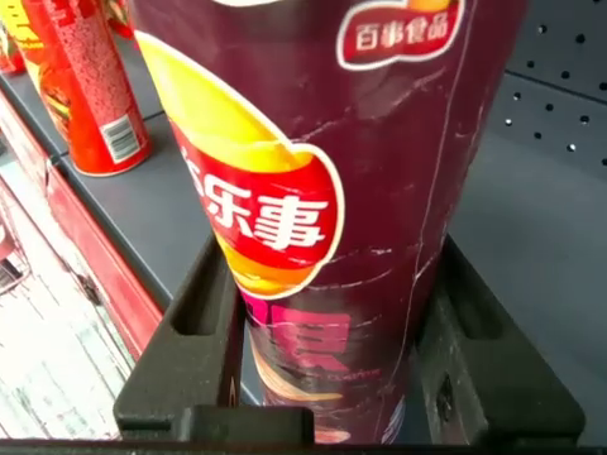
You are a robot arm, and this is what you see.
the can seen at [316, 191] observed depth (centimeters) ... 6
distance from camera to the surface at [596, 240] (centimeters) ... 27
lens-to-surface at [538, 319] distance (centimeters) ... 23
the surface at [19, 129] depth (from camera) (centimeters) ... 40
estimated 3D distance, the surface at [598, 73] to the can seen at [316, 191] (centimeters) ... 32
